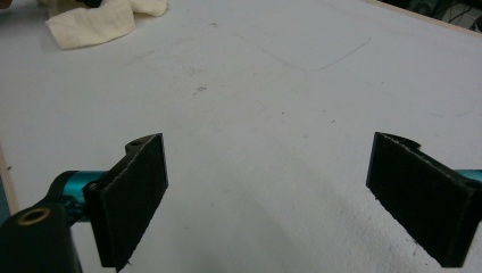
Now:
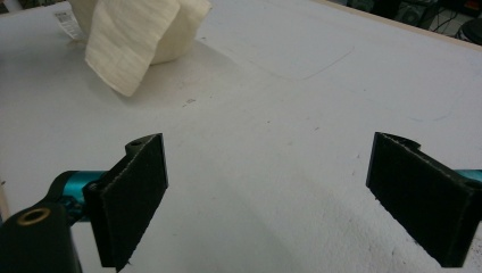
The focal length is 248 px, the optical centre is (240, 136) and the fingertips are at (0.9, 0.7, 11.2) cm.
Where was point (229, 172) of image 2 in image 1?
[242, 164]
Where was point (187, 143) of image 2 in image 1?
[198, 133]
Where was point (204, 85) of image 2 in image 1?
[215, 73]
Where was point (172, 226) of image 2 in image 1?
[183, 219]
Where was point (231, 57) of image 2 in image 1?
[242, 44]
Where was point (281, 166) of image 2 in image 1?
[296, 159]
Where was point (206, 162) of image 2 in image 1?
[218, 152]
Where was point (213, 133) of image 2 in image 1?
[225, 122]
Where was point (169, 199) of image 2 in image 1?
[181, 191]
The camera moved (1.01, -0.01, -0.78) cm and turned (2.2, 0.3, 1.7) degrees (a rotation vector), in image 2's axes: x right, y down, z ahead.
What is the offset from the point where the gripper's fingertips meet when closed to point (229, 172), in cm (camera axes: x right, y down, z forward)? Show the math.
In image 1: (242, 164)
Lens distortion: small
Without the rotation = (242, 164) rotated by (-2.2, -0.3, -1.7) degrees = (242, 174)
Disparity in x = 242 − 229 = 13 px
Pixels from centre = 242 − 240 = 2 px
Depth = (focal length × move right − pixels from centre × move ahead) / disparity = (248 × 1.01 − 2 × (-0.78)) / 13 = (250.48 − (-1.56)) / 13 = 252.04 / 13 = 19.4 cm
Right of the camera = (x − centre x) × depth / focal length = (229 − 240) × 19.4 / 248 = -0.9 cm
Down from the camera = (y − centre y) × depth / focal length = (172 − 136) × 19.4 / 248 = 2.8 cm
Offset = (right, down, depth) − fingertips = (-0.9, 2.8, 19.4) − (0.9, 0.7, 11.2) = (-1.8, 2.1, 8.2) cm
Would the fingertips close on that exact spot? no
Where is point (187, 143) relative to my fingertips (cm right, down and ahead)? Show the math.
In image 1: (198, 133)
Lens distortion: small
Without the rotation = (198, 133) rotated by (-2.2, -0.3, -1.7) degrees = (197, 144)
Disparity in x = 197 − 187 = 10 px
Pixels from centre = 197 − 240 = -43 px
Depth = (focal length × move right − pixels from centre × move ahead) / disparity = (248 × 1.01 − (-43) × (-0.78)) / 10 = (250.48 − 33.54) / 10 = 216.94 / 10 = 21.7 cm
Right of the camera = (x − centre x) × depth / focal length = (187 − 240) × 21.7 / 248 = -4.6 cm
Down from the camera = (y − centre y) × depth / focal length = (143 − 136) × 21.7 / 248 = 0.6 cm
Offset = (right, down, depth) − fingertips = (-4.6, 0.6, 21.7) − (0.9, 0.7, 11.2) = (-5.5, -0.1, 10.5) cm
Would the fingertips close on that exact spot? no
